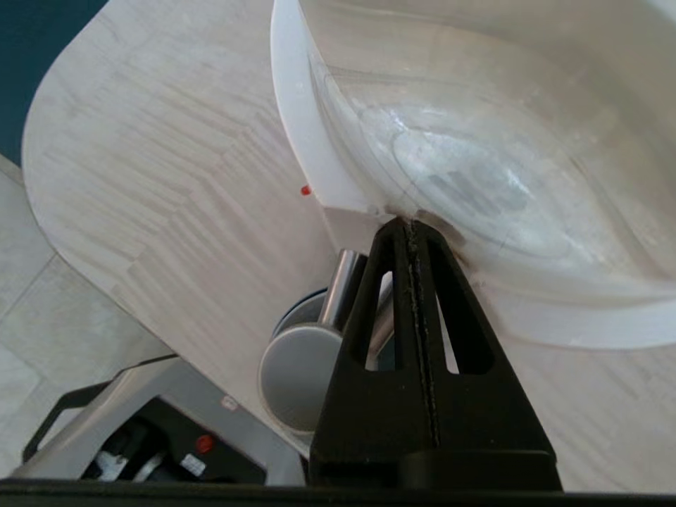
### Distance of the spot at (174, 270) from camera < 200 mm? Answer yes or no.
no

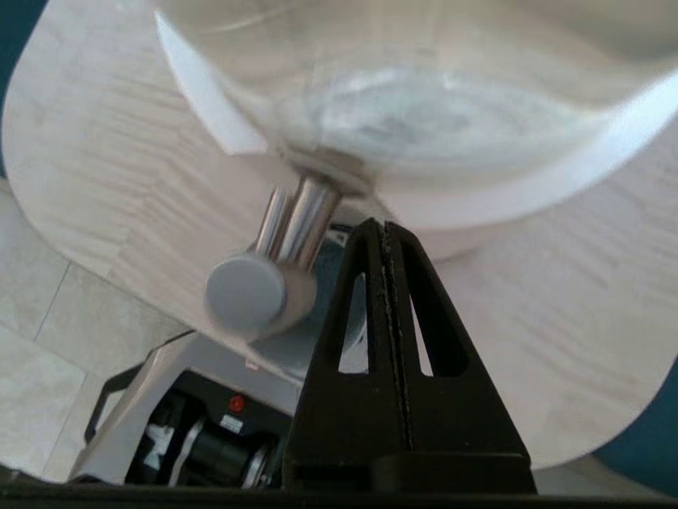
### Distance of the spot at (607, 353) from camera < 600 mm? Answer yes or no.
yes

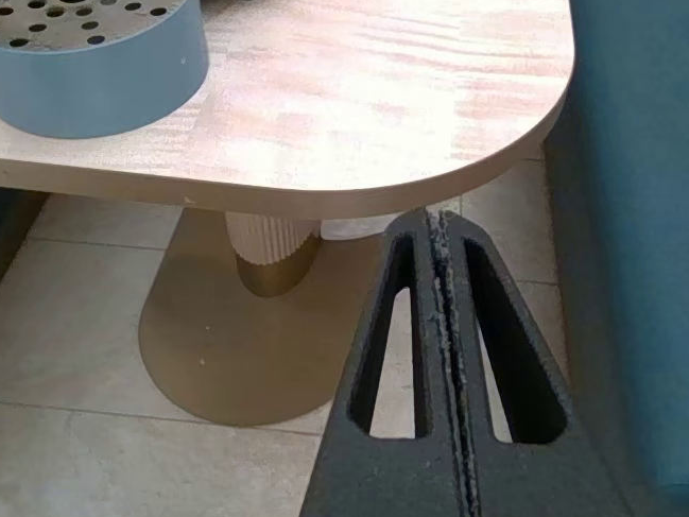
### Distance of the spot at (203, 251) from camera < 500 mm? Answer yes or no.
no

